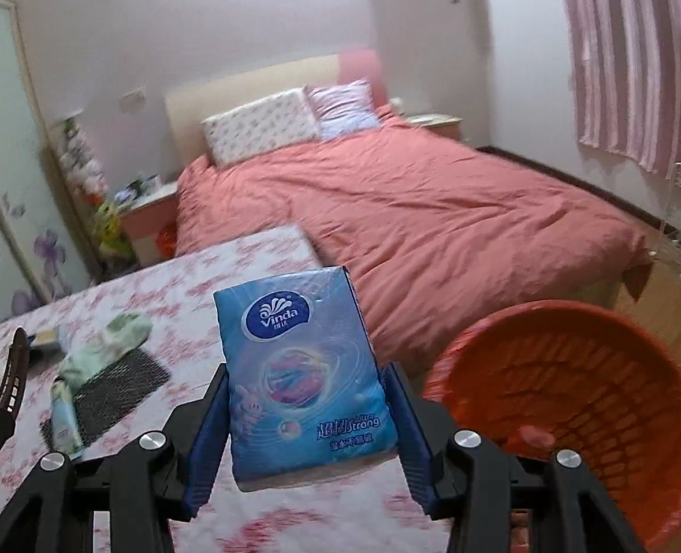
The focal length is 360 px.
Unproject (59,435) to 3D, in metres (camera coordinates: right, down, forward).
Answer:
(-0.261, 0.150, 0.233)

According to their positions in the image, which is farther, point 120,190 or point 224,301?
point 120,190

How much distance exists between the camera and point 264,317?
11.3 cm

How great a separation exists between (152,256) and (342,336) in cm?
222.5

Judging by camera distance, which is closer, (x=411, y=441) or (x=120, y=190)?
(x=411, y=441)

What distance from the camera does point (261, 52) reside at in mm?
1976

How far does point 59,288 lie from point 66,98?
1.263 metres

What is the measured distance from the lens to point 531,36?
196.0 centimetres

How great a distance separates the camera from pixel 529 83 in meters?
2.216

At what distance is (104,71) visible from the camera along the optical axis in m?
1.634

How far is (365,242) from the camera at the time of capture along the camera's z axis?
39.00 inches

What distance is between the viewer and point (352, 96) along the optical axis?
2.168 meters

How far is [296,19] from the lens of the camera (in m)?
1.934

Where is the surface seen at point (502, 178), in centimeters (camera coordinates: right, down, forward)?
(63.5, -38.3, 125.8)

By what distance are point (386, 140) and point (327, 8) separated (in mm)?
1140

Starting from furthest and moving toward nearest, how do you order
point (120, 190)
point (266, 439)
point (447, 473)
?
point (120, 190) > point (266, 439) > point (447, 473)

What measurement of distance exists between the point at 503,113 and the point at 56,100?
3420 millimetres

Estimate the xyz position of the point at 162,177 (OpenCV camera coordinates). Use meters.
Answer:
(-1.183, -0.674, 2.115)

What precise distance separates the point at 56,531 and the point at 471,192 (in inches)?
51.00

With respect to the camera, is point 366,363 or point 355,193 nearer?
point 366,363

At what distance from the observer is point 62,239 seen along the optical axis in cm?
172.3

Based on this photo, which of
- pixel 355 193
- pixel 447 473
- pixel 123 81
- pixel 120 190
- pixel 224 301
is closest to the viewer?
pixel 447 473

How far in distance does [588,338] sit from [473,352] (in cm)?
14.2
